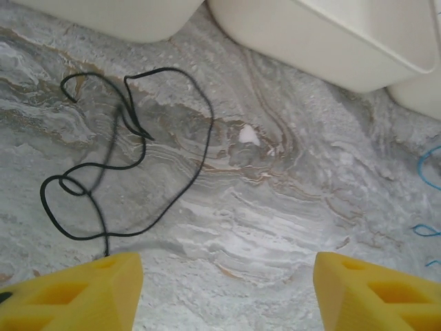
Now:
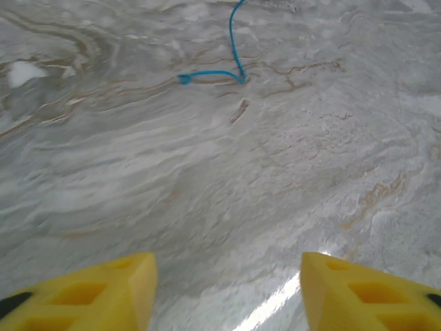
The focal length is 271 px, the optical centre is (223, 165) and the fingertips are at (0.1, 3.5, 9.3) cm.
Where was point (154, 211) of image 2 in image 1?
[275, 285]
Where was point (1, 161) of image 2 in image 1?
[211, 190]
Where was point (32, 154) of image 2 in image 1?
[229, 196]
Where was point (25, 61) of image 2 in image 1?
[252, 127]
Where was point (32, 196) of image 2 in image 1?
[216, 228]
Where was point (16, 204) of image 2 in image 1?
[205, 227]
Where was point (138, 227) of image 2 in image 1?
[263, 292]
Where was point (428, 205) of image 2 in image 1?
out of view
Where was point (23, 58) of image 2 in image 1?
[252, 125]
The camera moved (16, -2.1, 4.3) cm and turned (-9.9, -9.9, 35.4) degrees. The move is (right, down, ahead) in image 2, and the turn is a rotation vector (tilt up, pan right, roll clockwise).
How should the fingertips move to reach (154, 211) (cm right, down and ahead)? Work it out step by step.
In image 1: (275, 285)
Lens distortion: small
With the camera's turn undone = (275, 285) rotated by (9.9, 9.9, -35.4) degrees = (368, 175)
Shift in x = 368 - 154 = 214 px
Pixels from centre = 368 - 223 = 145 px
Depth = (focal length * move right - pixels from centre * move ahead) / shift = (271 * 16 - 145 * 4.3) / 214 = (4336 - 623.5) / 214 = 3712.5 / 214 = 17.3 cm
Right of the camera = (x - centre x) * depth / focal length = (154 - 223) * 17.3 / 271 = -4.4 cm
Down from the camera = (y - centre y) * depth / focal length = (211 - 165) * 17.3 / 271 = 2.9 cm
From the fingertips = (right, down, depth) - fingertips = (-4.4, 2.9, 17.3) - (0.1, 3.5, 9.3) = (-4.5, -0.6, 8.0) cm
Between the fingers? no
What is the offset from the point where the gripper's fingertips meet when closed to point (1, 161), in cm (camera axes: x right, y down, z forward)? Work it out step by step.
In image 1: (211, 190)
Lens distortion: small
With the camera's turn undone = (211, 190) rotated by (9.9, 9.9, -35.4) degrees = (258, 134)
Shift in x = 258 - 1 = 257 px
Pixels from centre = 258 - 223 = 35 px
Depth = (focal length * move right - pixels from centre * move ahead) / shift = (271 * 16 - 35 * 4.3) / 257 = (4336 - 150.5) / 257 = 4185.5 / 257 = 16.3 cm
Right of the camera: about -13.5 cm
Down from the camera: about -0.3 cm
From the fingertips = (right, down, depth) - fingertips = (-13.5, -0.3, 16.3) - (0.1, 3.5, 9.3) = (-13.6, -3.8, 7.0) cm
Between the fingers? no
